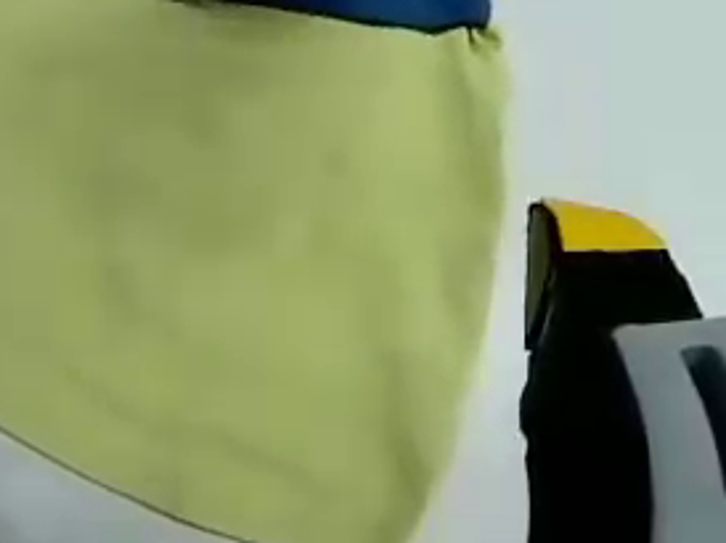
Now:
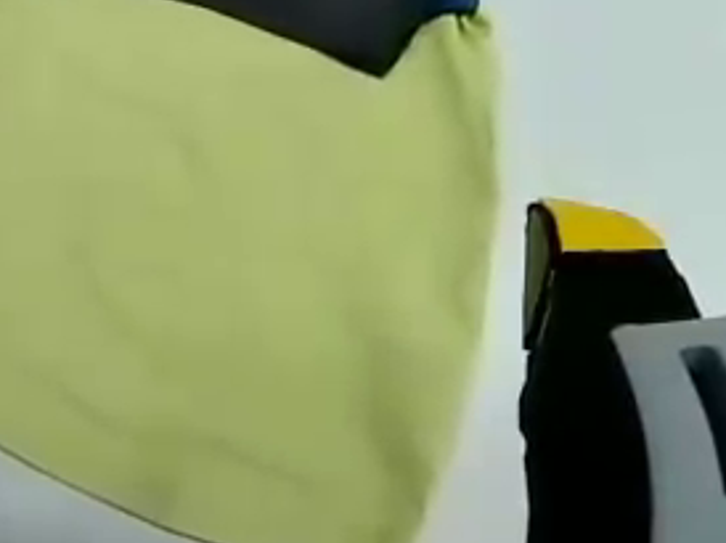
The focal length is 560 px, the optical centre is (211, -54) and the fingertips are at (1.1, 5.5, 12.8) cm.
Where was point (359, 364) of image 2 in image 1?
[365, 361]
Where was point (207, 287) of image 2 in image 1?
[220, 282]
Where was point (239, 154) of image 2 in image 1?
[254, 154]
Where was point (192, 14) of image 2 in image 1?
[211, 16]
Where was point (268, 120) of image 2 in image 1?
[283, 121]
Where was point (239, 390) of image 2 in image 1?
[248, 383]
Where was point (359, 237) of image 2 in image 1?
[367, 237]
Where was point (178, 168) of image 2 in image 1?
[195, 166]
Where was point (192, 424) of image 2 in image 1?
[201, 414]
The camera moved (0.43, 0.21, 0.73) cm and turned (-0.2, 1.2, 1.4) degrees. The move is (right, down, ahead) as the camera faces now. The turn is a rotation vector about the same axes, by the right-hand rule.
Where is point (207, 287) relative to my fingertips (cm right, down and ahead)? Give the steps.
In image 1: (220, 282)
Lens distortion: too large to triangulate
Estimated depth ≈ 16.6 cm
Right of the camera ≈ -0.1 cm
Down from the camera ≈ 11.7 cm
From the fingertips = (right, down, depth) - fingertips = (-0.1, 11.7, 16.6) - (1.1, 5.5, 12.8) = (-1.2, 6.2, 3.8) cm
If I closed now, would that point be between the fingertips? no
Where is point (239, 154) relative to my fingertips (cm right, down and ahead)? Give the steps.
In image 1: (254, 154)
Lens distortion: small
With the camera's turn undone = (254, 154) rotated by (0.2, -1.2, -1.4) degrees = (247, 151)
Disparity in x = 247 - 239 = 8 px, too small to triangulate
Estimated depth ≈ 20.9 cm
Right of the camera ≈ 1.1 cm
Down from the camera ≈ 8.2 cm
From the fingertips = (right, down, depth) - fingertips = (1.1, 8.2, 20.9) - (1.1, 5.5, 12.8) = (0.0, 2.7, 8.1) cm
If I closed now, would that point be between the fingertips? no
